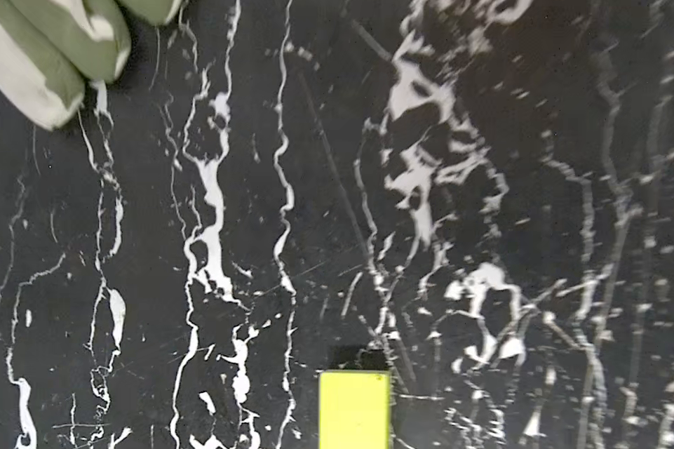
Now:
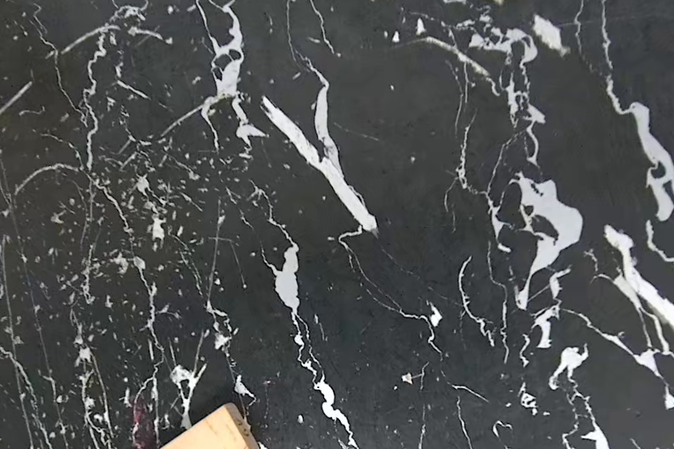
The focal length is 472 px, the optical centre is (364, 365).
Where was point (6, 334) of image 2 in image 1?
[593, 324]
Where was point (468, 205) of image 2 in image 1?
out of view
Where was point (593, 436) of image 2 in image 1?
out of view
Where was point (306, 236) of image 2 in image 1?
out of view
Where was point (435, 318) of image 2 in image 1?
out of view
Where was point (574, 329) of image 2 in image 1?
out of view
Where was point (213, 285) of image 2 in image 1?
out of view
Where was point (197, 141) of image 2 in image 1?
out of view
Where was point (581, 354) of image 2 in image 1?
out of view
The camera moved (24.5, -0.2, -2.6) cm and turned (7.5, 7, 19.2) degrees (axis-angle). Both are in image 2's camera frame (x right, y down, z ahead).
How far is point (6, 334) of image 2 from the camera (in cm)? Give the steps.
In image 1: (593, 324)
Lens distortion: small
Corrected for the turn = (593, 324) rotated by (-7.5, -7, -19.2) degrees = (510, 326)
Disparity in x = 510 - 6 = 504 px
Pixels from centre = 510 - 364 = 146 px
Depth = (focal length * move right - pixels from centre * move ahead) / disparity = (472 * 24.5 - 146 * (-2.6)) / 504 = (11564 - (-379.6)) / 504 = 11943.6 / 504 = 23.7 cm
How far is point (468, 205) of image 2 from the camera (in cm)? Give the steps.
In image 1: out of view, so can't triangulate
Depth ≈ 22.3 cm
